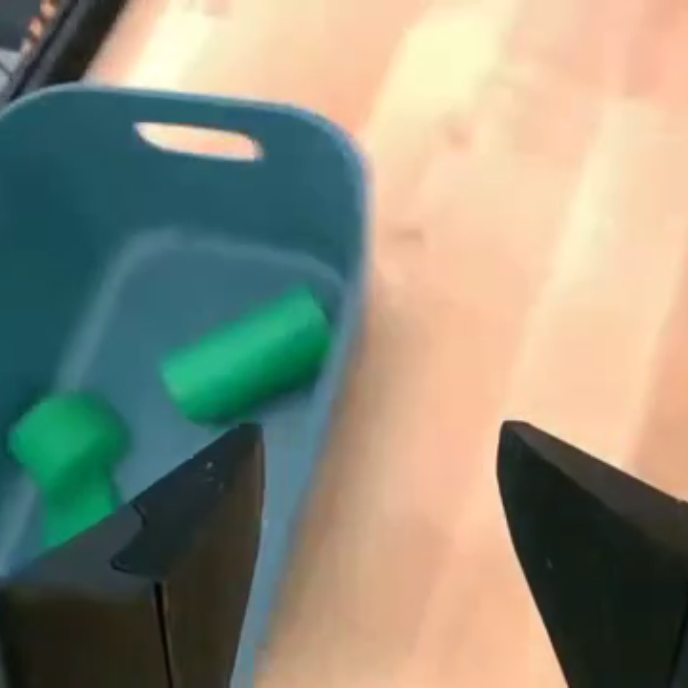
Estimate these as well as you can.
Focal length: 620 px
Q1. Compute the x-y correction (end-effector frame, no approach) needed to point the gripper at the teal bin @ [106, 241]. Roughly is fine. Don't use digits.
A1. four inches left; zero inches up

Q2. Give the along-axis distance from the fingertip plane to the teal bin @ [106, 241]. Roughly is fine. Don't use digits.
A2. seven inches

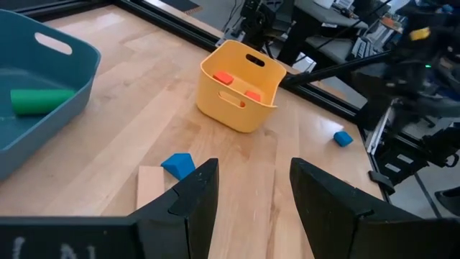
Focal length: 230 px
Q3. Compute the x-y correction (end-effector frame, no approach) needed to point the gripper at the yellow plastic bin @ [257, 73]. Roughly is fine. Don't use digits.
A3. two inches right; zero inches up

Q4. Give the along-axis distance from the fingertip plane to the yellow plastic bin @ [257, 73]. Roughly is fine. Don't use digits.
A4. seventeen inches

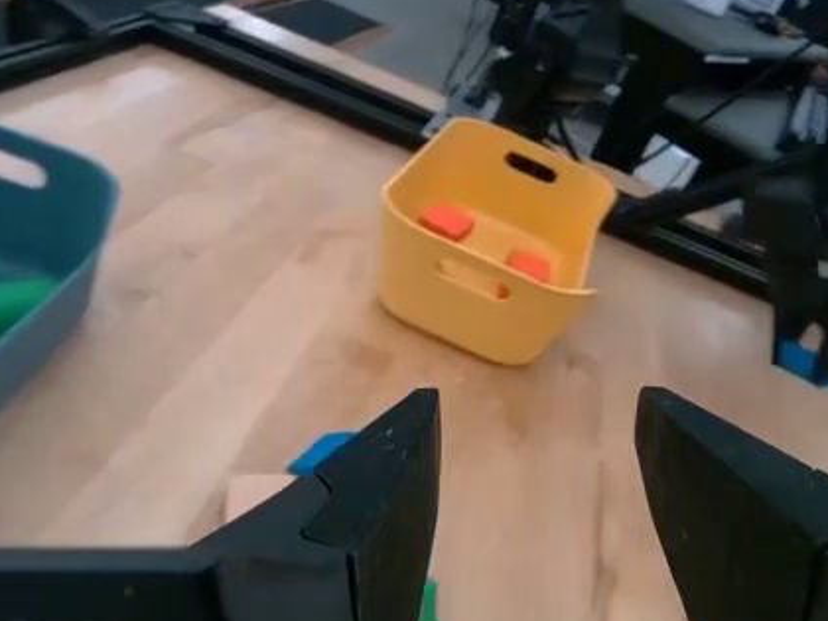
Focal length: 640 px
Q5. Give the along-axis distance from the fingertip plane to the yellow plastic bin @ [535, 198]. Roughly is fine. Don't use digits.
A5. eighteen inches

